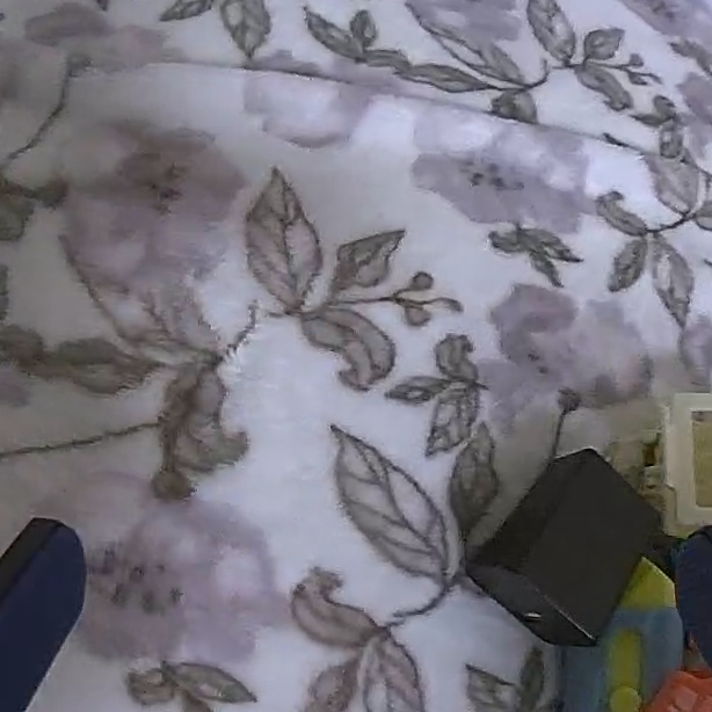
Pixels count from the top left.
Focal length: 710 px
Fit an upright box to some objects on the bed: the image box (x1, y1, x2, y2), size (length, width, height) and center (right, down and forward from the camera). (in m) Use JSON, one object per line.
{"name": "black box", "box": [467, 450, 661, 647], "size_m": [0.053, 0.044, 0.028], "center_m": [0.064, 0.061, 0.213]}

